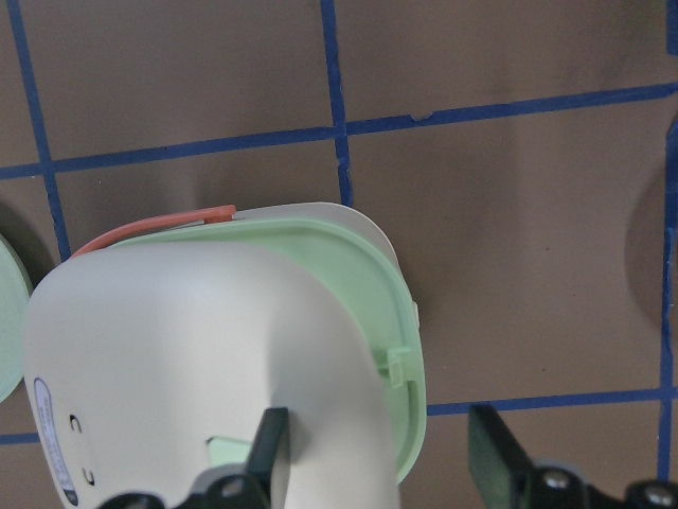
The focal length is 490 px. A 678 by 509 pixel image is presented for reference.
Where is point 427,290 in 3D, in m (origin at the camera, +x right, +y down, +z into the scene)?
(0.066, 0.031, 0.396)

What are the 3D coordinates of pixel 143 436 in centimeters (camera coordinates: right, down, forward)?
(-7.6, 7.0, 18.4)

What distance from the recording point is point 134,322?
0.178 metres

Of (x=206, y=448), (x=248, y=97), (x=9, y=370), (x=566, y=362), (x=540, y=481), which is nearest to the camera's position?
(x=540, y=481)

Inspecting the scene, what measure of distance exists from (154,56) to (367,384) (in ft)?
1.070

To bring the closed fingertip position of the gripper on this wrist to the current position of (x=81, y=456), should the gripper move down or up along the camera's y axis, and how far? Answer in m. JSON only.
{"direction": "down", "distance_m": 0.027}

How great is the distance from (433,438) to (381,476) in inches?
11.30

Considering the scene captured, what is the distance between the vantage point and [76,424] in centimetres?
20.2

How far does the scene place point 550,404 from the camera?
40.8 centimetres

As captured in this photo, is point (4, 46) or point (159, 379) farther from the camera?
point (4, 46)

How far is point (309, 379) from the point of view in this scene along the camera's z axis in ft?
0.498

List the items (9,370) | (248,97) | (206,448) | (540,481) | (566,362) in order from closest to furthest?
1. (540,481)
2. (206,448)
3. (248,97)
4. (566,362)
5. (9,370)

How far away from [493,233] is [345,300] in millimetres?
192

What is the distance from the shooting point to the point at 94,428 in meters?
0.196

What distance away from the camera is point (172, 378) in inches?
6.85

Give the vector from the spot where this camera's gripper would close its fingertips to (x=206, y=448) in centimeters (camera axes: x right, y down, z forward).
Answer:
(-6.0, 0.9, 1.3)

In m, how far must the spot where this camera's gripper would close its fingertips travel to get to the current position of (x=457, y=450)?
0.298

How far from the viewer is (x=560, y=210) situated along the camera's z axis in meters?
0.376

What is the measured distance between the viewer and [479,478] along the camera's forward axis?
0.473ft

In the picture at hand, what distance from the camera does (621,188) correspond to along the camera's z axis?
37.0cm

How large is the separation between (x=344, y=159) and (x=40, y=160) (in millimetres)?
248

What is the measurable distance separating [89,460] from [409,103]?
30.1 centimetres

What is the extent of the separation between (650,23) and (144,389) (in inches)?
15.64

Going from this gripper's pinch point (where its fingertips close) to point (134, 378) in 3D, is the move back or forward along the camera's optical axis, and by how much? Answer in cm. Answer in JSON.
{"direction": "forward", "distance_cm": 2.1}

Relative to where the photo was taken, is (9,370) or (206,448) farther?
(9,370)

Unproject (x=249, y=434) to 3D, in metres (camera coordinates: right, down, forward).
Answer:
(-0.032, 0.061, 0.163)

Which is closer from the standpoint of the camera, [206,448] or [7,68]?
[206,448]
